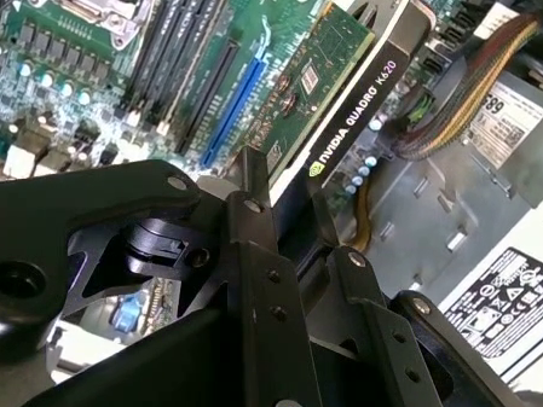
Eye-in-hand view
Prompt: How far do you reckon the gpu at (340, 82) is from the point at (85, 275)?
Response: 87 mm

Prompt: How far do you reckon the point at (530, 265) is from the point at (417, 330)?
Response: 158 mm

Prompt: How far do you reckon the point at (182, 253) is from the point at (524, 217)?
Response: 182 mm

